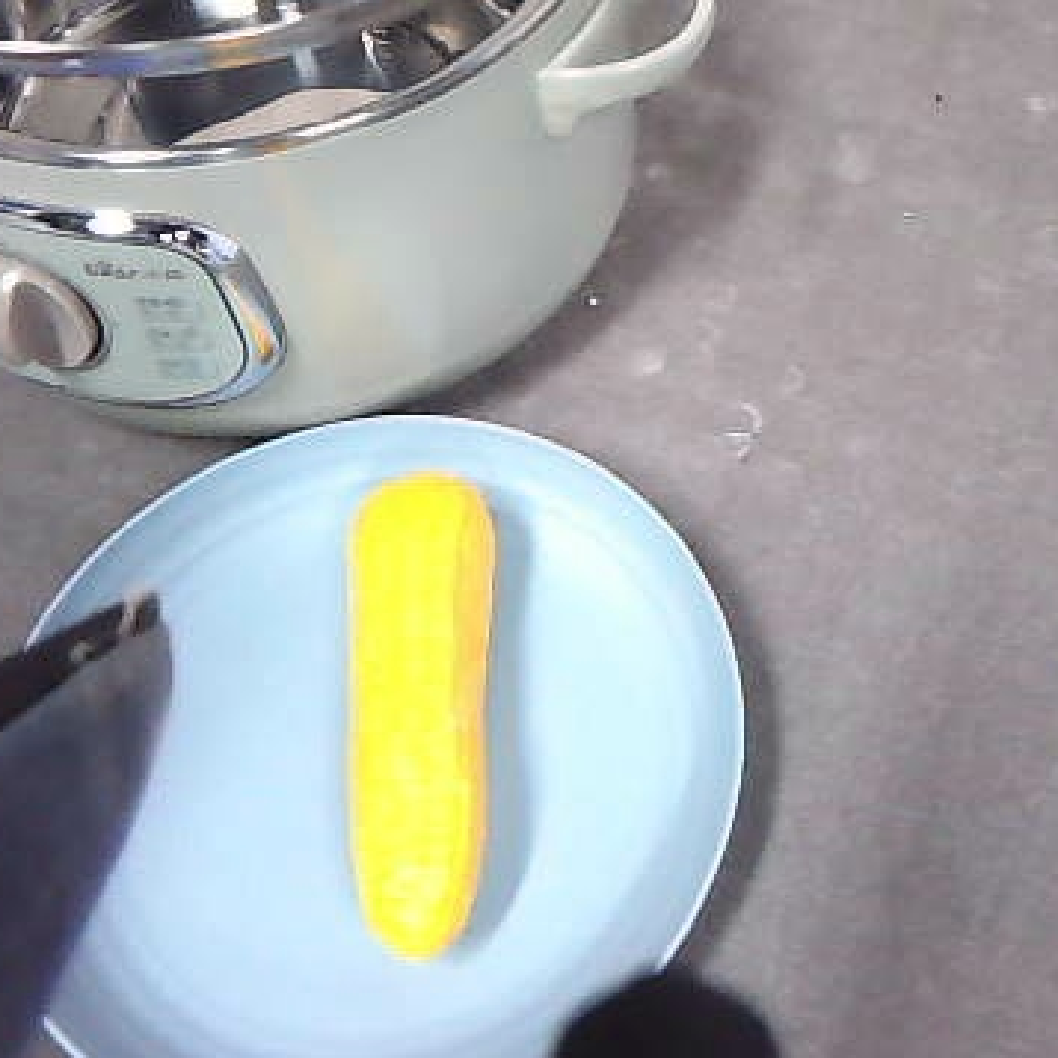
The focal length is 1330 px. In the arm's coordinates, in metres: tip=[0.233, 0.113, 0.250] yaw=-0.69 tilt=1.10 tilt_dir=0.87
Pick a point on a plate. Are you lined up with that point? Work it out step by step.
Plate: at (226, 967)
Spot straight below the gripper: (623, 1042)
Gap right in the image ≈ -0.098 m
Gap up in the image ≈ 0.041 m
Image right, in the arm's axes = (cos(yaw), sin(yaw)) = (cos(-0.69), sin(-0.69)) = (0.771, -0.637)
Image up, in the arm's axes = (-sin(yaw), cos(yaw)) = (0.637, 0.771)
Move = gap right × image right + gap up × image up = -0.098 × (0.771, -0.637) + 0.041 × (0.637, 0.771) = (-0.049, 0.094) m
New position = tip + move = (0.233, 0.113) + (-0.049, 0.094) = (0.184, 0.207) m
Length of the move = √((-0.049)² + 0.094²) = 0.106 m
Lined up (within 0.02 m)? 0.106 ≥ 0.02, so no
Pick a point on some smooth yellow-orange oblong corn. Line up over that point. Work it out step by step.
Smooth yellow-orange oblong corn: at (425, 531)
Spot straight below the gripper: (623, 1042)
Gap right in the image ≈ -0.056 m
Gap up in the image ≈ 0.143 m
Image right, in the arm's axes = (cos(yaw), sin(yaw)) = (cos(-0.69), sin(-0.69)) = (0.771, -0.637)
Image up, in the arm's axes = (-sin(yaw), cos(yaw)) = (0.637, 0.771)
Move = gap right × image right + gap up × image up = -0.056 × (0.771, -0.637) + 0.143 × (0.637, 0.771) = (0.048, 0.146) m
New position = tip + move = (0.233, 0.113) + (0.048, 0.146) = (0.281, 0.259) m
Length of the move = √(0.048² + 0.146²) = 0.154 m
Lined up before moving (within 0.02 m)? 0.154 ≥ 0.02, so no
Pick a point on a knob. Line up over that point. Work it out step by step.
Knob: at (31, 315)
Spot straight below the gripper: (623, 1042)
Gap right in the image ≈ -0.160 m
Gap up in the image ≈ 0.179 m
Image right, in the arm's axes = (cos(yaw), sin(yaw)) = (cos(-0.69), sin(-0.69)) = (0.771, -0.637)
Image up, in the arm's axes = (-sin(yaw), cos(yaw)) = (0.637, 0.771)
Move = gap right × image right + gap up × image up = -0.160 × (0.771, -0.637) + 0.179 × (0.637, 0.771) = (-0.009, 0.240) m
New position = tip + move = (0.233, 0.113) + (-0.009, 0.240) = (0.224, 0.353) m
Length of the move = √((-0.009)² + 0.240²) = 0.240 m
Lined up before moving (within 0.02 m)? 0.240 ≥ 0.02, so no
